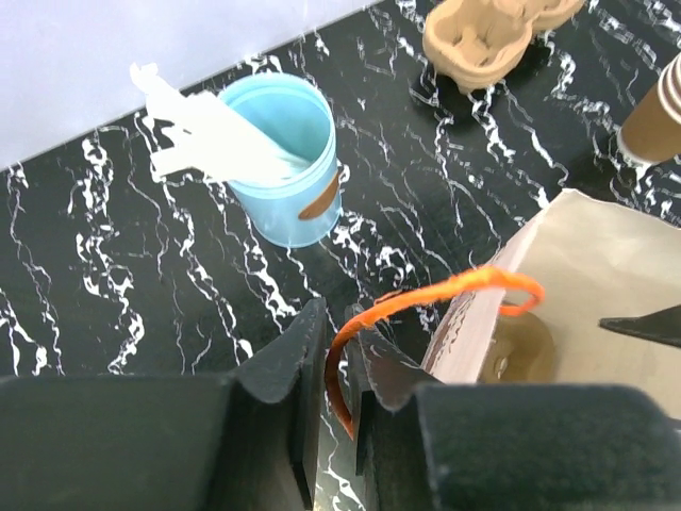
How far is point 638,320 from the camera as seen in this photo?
0.575 ft

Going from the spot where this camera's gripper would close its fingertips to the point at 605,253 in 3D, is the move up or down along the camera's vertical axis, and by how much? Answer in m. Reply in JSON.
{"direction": "up", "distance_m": 0.022}

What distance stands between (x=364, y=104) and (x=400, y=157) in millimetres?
84

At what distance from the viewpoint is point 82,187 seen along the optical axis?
498 millimetres

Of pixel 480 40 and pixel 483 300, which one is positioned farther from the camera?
pixel 480 40

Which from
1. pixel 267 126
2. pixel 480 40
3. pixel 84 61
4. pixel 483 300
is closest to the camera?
pixel 483 300

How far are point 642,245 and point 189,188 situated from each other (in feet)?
1.46

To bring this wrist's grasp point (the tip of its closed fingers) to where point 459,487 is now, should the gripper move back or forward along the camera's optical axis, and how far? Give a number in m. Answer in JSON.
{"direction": "back", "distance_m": 0.113}

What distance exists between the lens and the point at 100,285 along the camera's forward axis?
464 millimetres

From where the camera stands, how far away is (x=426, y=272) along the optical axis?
0.46 meters

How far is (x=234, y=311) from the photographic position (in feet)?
1.48

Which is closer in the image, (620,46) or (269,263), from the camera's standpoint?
(269,263)

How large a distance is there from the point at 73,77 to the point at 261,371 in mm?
504

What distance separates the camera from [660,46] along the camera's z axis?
0.52m

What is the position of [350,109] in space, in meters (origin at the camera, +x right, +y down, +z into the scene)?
(0.011, -0.186, 0.513)

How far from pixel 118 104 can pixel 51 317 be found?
26.4 centimetres

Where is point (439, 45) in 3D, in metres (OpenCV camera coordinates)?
(0.108, -0.236, 0.454)

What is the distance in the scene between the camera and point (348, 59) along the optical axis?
1.750ft

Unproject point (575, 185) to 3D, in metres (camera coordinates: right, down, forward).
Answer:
(0.270, -0.085, 0.476)

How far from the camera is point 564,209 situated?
21.2 cm

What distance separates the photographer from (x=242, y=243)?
1.549 ft

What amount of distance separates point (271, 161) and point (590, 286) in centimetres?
25.7

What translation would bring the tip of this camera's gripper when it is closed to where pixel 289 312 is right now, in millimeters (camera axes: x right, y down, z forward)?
(-54, 38, 300)

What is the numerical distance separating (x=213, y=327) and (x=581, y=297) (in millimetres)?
349

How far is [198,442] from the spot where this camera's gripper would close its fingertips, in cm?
11.2

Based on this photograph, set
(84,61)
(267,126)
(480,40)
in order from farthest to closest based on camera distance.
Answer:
1. (480,40)
2. (84,61)
3. (267,126)

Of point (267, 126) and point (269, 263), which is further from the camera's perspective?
point (269, 263)
